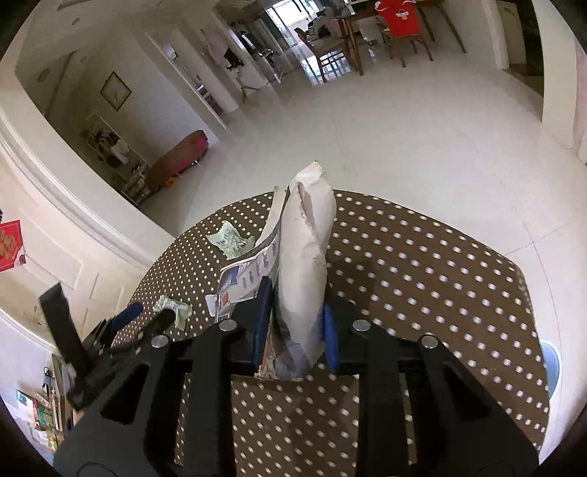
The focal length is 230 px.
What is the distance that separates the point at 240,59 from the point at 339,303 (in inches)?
182.40

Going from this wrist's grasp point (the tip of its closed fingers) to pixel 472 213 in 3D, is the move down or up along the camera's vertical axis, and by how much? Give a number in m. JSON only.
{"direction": "up", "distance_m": 0.107}

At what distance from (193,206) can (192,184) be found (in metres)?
0.515

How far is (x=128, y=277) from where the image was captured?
4.877 feet

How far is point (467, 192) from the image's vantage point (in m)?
0.851

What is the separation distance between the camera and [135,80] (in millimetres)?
2050

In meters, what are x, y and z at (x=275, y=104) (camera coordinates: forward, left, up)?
(2.713, 0.256, 1.673)

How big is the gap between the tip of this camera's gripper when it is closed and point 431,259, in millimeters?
106

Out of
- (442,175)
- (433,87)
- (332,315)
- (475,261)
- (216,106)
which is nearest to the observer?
(332,315)

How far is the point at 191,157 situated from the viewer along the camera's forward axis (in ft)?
9.057

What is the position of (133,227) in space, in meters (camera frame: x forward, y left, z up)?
(1.507, 1.311, 0.016)

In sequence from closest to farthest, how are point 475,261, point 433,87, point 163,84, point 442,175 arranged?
point 475,261 < point 442,175 < point 433,87 < point 163,84

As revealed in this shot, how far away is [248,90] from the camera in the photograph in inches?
147.68

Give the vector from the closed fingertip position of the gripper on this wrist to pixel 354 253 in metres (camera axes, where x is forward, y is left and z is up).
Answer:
(0.056, -0.049, 0.016)

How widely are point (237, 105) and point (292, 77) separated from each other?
1127mm

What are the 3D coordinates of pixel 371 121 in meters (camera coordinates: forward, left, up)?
(1.514, -0.582, 0.821)

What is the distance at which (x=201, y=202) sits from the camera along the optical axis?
6.907ft

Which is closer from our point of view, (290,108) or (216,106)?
(290,108)

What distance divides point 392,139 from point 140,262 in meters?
2.135

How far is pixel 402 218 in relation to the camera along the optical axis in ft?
0.591

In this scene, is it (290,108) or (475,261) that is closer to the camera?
(475,261)

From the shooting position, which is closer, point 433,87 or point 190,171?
point 433,87

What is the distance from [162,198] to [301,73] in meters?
2.996

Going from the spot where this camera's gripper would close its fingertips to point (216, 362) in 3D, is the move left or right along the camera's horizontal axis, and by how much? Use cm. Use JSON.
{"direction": "left", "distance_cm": 2.7}

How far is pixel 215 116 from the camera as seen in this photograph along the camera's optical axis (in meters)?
2.967

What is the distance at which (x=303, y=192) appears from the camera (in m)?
0.108

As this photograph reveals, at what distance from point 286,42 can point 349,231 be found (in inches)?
211.11
